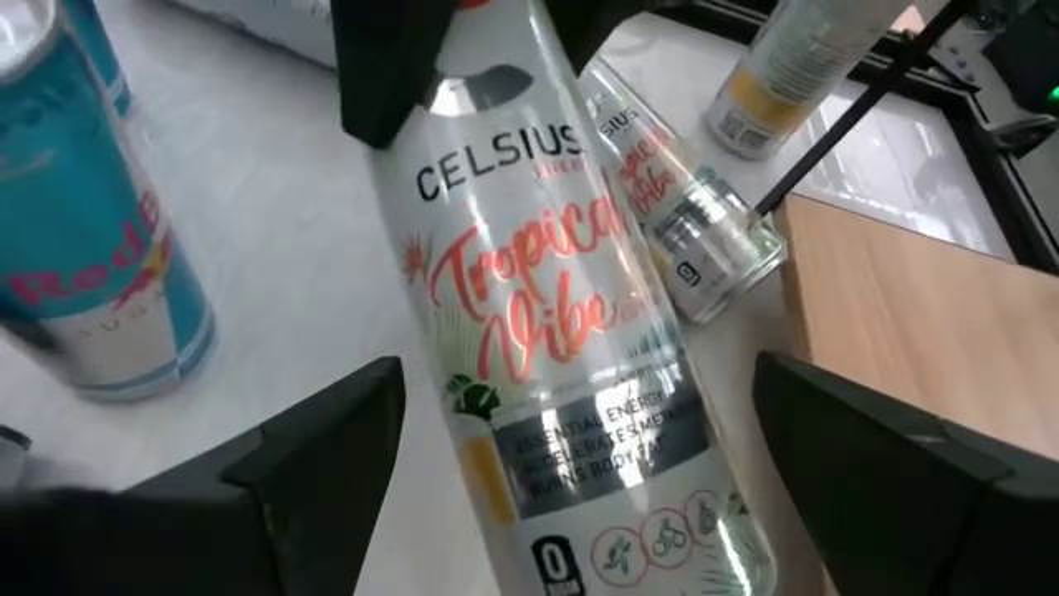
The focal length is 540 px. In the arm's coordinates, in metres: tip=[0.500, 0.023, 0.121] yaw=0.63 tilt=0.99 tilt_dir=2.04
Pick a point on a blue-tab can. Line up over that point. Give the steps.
Blue-tab can: pixel (105, 308)
Going straight down, the gripper lands at: (578, 387)
Error right in the image ≈ -0.116 m
Error up in the image ≈ 0.031 m
Image right, in the arm's axes = (cos(yaw), sin(yaw)) = (cos(0.63), sin(0.63)) = (0.808, 0.589)
Image up, in the arm's axes = (-sin(yaw), cos(yaw)) = (-0.589, 0.808)
Move = error right * image right + error up * image up = -0.116 * (0.808, 0.589) + 0.031 * (-0.589, 0.808) = (-0.112, -0.043) m
Goal = tip + move = (0.500, 0.023) + (-0.112, -0.043) = (0.388, -0.020) m
Distance to move = sqrt((-0.112)^2 + (-0.043)^2) = 0.120 m
Lined up before the move (within 0.02 m)? 0.120 >= 0.02, so no
